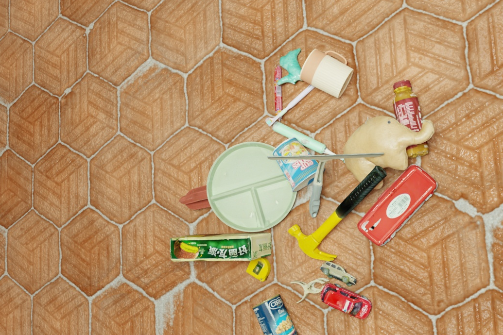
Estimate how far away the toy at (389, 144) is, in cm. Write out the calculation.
Edges: (343, 152), (434, 128)
True size across the view ≈ 20.8 cm
Apparent size = √((434 − 343)² + (152 − 128)²) = 94 px
Focal length ≈ 450 px
Distance from the camera = focal length × true size / apparent size = 450 × 20.8 / 94 = 99.6 cm
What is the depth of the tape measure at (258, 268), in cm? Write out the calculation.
Edges: (249, 262), (269, 274)
True size across the view ≈ 5.9 cm
Apparent size = √((269 − 249)² + (274 − 262)²) = 23 px
Distance from the camera = focal length × true size / apparent size = 450 × 5.9 / 23 = 115.4 cm
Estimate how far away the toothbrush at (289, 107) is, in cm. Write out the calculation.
Edges: (267, 124), (314, 86)
True size across the view ≈ 15.4 cm
Apparent size = √((314 − 267)² + (124 − 86)²) = 60 px
Distance from the camera = focal length × true size / apparent size = 450 × 15.4 / 60 = 115.5 cm
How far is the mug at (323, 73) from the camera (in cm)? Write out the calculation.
Edges: (304, 62), (348, 83)
True size across the view ≈ 11.9 cm
Apparent size = √((348 − 304)² + (83 − 62)²) = 49 px
Distance from the camera = focal length × true size / apparent size = 450 × 11.9 / 49 = 109.3 cm
